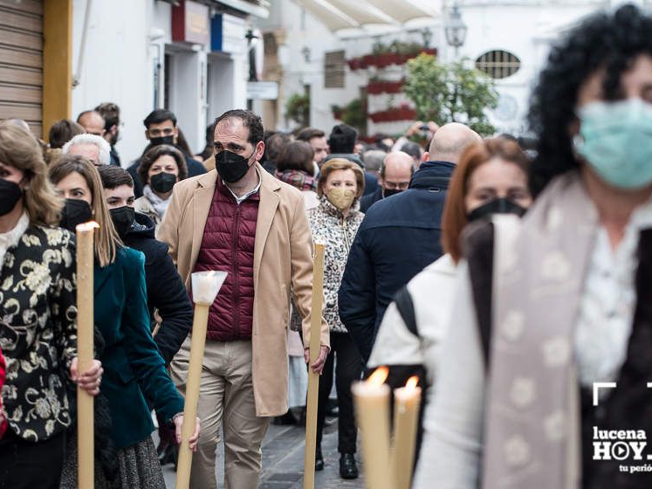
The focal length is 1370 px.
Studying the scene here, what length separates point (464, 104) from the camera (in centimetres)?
2510

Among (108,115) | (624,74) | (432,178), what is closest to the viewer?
(624,74)

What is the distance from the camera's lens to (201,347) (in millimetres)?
4198

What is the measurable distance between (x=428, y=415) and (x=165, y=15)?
1519cm

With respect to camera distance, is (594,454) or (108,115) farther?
(108,115)

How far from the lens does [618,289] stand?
254 centimetres

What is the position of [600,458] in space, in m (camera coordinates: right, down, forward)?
(0.51, 0.40, 2.53)

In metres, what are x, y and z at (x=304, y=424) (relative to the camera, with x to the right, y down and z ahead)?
(-0.16, 1.35, 10.27)

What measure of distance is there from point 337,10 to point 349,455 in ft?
80.9

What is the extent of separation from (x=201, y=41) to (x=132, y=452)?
46.2 feet

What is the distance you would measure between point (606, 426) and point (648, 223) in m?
0.39

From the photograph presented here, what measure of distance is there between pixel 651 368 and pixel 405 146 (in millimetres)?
12129

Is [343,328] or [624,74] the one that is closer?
[624,74]

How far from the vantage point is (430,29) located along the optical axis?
1477 inches

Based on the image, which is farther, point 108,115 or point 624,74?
point 108,115

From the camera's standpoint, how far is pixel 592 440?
253 centimetres

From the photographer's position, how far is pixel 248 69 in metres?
24.0

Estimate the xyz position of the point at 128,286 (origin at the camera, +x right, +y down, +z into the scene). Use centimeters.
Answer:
(-75, 16, 524)

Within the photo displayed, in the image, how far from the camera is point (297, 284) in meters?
6.96

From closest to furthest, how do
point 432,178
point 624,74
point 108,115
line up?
point 624,74, point 432,178, point 108,115

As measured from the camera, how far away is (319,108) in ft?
141

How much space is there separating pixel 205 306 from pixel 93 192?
1.48 m

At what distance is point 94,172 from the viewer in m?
5.49
